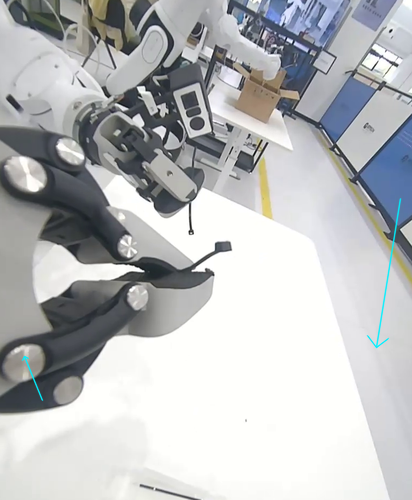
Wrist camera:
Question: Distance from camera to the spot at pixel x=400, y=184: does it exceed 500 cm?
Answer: no

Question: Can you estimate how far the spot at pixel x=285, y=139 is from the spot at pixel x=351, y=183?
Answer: 244 cm

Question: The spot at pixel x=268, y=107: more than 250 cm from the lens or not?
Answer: no

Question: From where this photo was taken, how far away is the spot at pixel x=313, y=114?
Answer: 503 cm

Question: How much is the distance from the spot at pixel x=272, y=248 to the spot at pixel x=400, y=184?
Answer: 315 cm

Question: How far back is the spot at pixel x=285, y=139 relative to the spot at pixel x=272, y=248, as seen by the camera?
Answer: 94 cm

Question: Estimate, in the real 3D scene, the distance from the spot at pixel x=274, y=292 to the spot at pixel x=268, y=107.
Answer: 142 cm

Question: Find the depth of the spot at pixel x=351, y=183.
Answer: 352 cm

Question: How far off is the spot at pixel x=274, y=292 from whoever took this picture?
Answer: 53 cm

